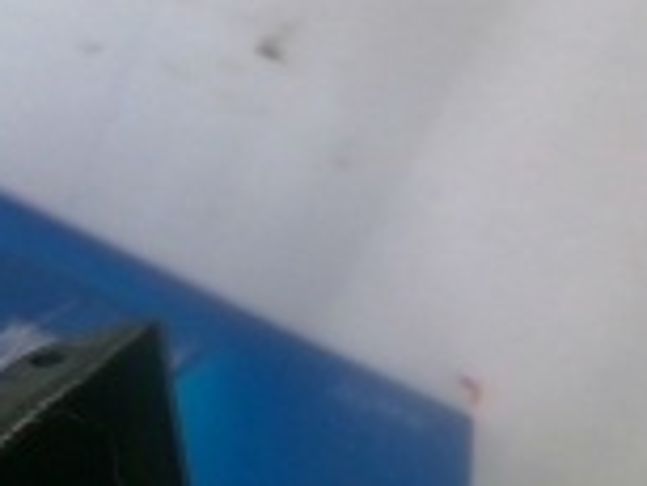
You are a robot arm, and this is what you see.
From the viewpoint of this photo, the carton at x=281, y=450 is 0.25m away.
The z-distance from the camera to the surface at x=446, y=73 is 0.31m.
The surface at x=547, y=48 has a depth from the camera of 0.30m.
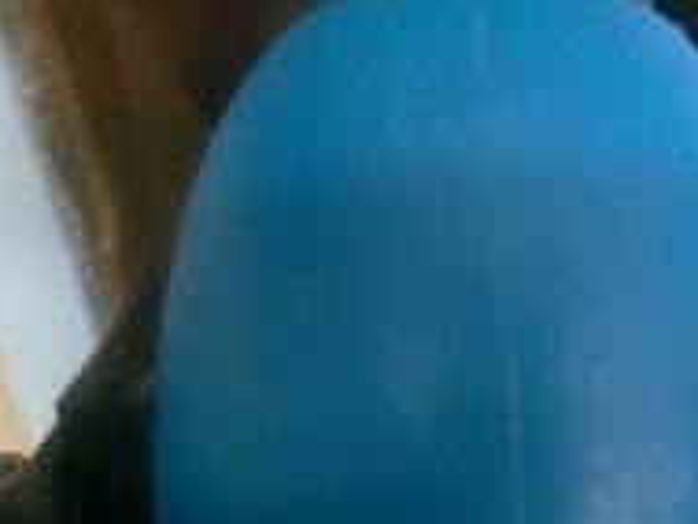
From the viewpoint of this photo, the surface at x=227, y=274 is 0.07m away.
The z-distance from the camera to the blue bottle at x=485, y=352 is 0.06m.
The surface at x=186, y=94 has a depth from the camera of 0.16m.
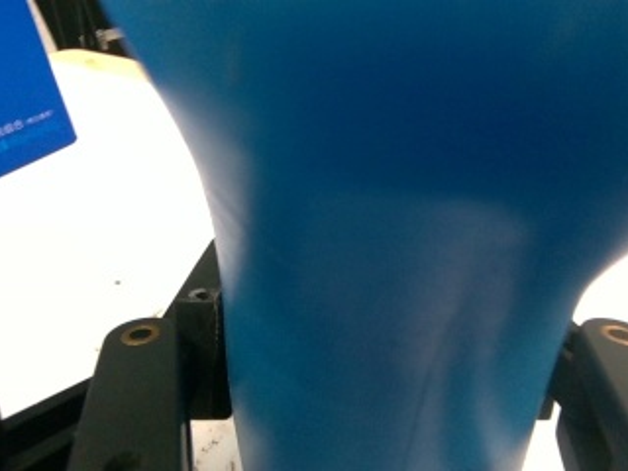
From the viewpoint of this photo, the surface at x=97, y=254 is 0.22m away.
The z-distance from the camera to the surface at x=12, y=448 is 0.06m.
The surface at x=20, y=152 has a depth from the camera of 0.29m.
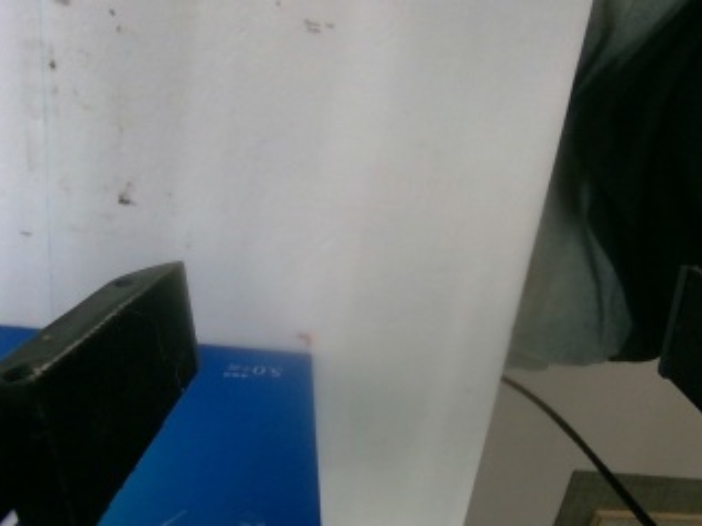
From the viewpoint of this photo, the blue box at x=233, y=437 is 0.22m away.
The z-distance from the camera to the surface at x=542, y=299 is 0.42m.
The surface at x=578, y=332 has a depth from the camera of 0.43m.
